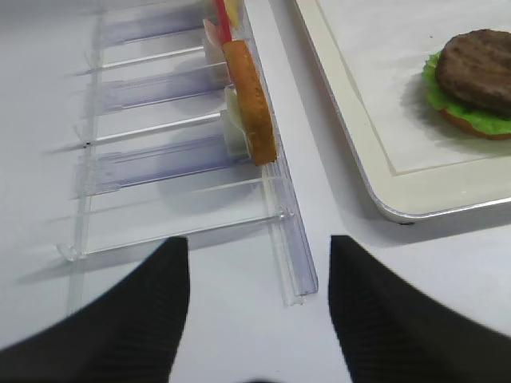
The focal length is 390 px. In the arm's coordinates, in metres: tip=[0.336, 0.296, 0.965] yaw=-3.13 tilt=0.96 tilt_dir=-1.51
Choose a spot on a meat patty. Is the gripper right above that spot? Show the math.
Meat patty: pixel (474, 63)
Spot straight below the gripper: (274, 354)
Error right in the picture: about 0.173 m
Error up in the picture: about 0.211 m
Picture right, in the arm's axes = (cos(yaw), sin(yaw)) = (cos(-3.13), sin(-3.13)) = (-1.000, -0.012)
Picture up, in the arm's axes = (-sin(yaw), cos(yaw)) = (0.012, -1.000)
Move = error right * picture right + error up * picture up = 0.173 * (-1.000, -0.012) + 0.211 * (0.012, -1.000) = (-0.170, -0.213) m
Goal = tip + move = (0.336, 0.296) + (-0.170, -0.213) = (0.166, 0.083) m
Distance to move = sqrt((-0.170)^2 + (-0.213)^2) = 0.273 m
Lined up (within 0.02 m)? 0.273 >= 0.02, so no
